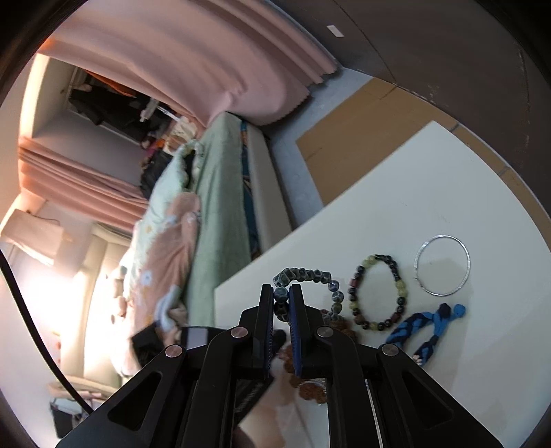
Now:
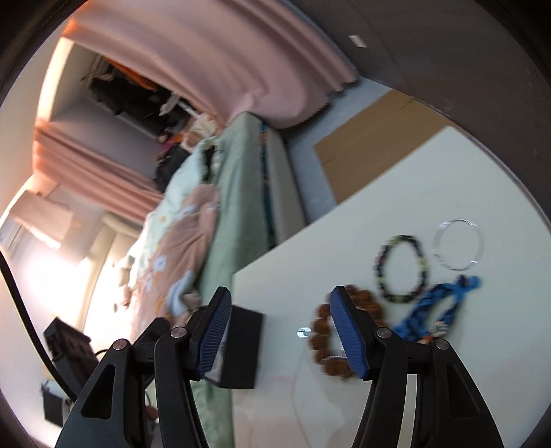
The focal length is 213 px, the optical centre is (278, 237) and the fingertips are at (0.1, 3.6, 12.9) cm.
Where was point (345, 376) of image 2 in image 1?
[319, 399]
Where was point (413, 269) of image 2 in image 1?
[390, 294]
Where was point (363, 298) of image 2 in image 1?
[338, 324]
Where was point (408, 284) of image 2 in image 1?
[384, 311]
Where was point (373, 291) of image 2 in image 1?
[348, 316]
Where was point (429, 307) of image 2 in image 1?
[406, 338]
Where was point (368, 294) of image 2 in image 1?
[344, 321]
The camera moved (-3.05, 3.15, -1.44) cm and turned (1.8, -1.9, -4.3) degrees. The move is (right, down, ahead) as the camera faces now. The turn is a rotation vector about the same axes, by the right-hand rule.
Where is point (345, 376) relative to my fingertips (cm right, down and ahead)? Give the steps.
Same point in image 1: (319, 399)
Lens distortion: too large to triangulate
Depth by eye ≈ 16.2 cm
Right of the camera ≈ 6.2 cm
Down from the camera ≈ 13.1 cm
Offset = (right, down, depth) - fingertips = (6.2, 13.1, 16.2) - (0.1, 3.6, 12.9) = (6.1, 9.5, 3.3) cm
Between the fingers? no
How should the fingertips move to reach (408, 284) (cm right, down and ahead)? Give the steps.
Same point in image 1: (384, 311)
Lens distortion: too large to triangulate
Depth by eye ≈ 17.1 cm
Right of the camera ≈ 12.3 cm
Down from the camera ≈ 4.5 cm
Offset = (right, down, depth) - fingertips = (12.3, 4.5, 17.1) - (0.1, 3.6, 12.9) = (12.2, 0.9, 4.2) cm
Between the fingers? no
